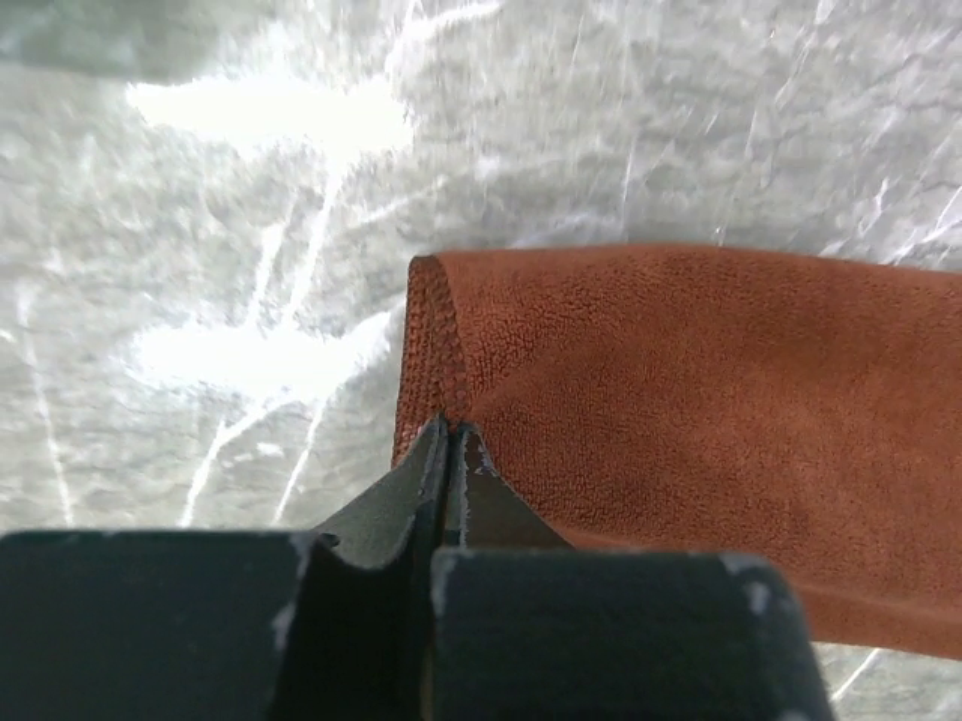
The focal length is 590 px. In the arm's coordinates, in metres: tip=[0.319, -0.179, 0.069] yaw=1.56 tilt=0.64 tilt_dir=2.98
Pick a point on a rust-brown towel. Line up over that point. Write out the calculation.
Rust-brown towel: pixel (672, 397)
Spot straight below the gripper: (448, 394)
Offset right in the picture ≈ 0.079 m
Offset up in the picture ≈ -0.007 m
Picture right, in the arm's axes = (cos(yaw), sin(yaw)) = (cos(1.56), sin(1.56)) = (0.011, 1.000)
Picture up, in the arm's axes = (-sin(yaw), cos(yaw)) = (-1.000, 0.011)
Move = offset right × picture right + offset up × picture up = 0.079 × (0.011, 1.000) + (-0.007) × (-1.000, 0.011) = (0.008, 0.079) m
Goal = tip + move = (0.319, -0.179) + (0.008, 0.079) = (0.327, -0.100) m
Distance to move = √(0.008² + 0.079²) = 0.079 m
Already lined up (within 0.02 m)? 0.079 ≥ 0.02, so no
